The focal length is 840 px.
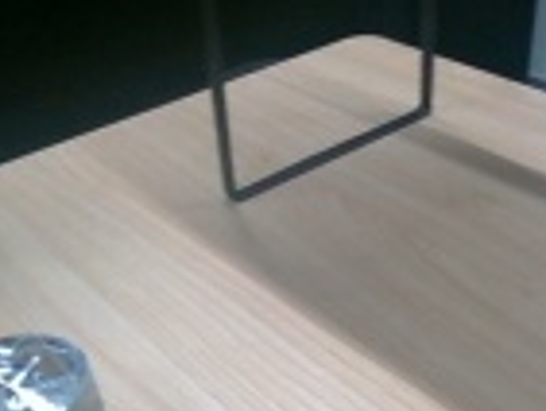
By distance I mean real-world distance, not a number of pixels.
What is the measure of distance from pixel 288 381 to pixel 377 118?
1.200 ft

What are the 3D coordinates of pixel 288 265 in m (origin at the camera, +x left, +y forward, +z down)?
(-0.011, 0.586, 0.042)

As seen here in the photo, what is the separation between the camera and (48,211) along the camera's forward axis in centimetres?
69.3

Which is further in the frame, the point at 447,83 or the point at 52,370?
the point at 447,83

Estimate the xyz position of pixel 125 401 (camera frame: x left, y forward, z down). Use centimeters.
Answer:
(8.4, 48.3, 11.2)

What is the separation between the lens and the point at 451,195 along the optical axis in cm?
64.9

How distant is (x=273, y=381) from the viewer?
1.583ft

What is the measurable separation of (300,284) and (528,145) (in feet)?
0.876

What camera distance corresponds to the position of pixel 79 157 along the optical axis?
0.778 meters

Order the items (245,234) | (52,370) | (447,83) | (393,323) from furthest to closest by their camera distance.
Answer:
(447,83) > (245,234) > (393,323) > (52,370)

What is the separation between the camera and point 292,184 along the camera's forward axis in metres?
0.692

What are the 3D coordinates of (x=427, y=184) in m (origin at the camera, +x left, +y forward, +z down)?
(-0.124, 0.669, -0.016)

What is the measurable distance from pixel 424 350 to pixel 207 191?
264 mm

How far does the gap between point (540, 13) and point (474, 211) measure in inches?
63.34

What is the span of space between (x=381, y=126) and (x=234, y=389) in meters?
0.353

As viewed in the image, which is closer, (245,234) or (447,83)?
(245,234)

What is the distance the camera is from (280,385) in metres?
0.480

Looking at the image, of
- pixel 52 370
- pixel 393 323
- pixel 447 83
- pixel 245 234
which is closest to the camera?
pixel 52 370

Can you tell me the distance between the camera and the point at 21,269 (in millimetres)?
619

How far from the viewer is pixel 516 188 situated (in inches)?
25.62

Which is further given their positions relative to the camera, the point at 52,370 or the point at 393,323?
the point at 393,323

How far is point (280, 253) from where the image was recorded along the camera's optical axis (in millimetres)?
601

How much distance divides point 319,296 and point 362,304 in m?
0.030
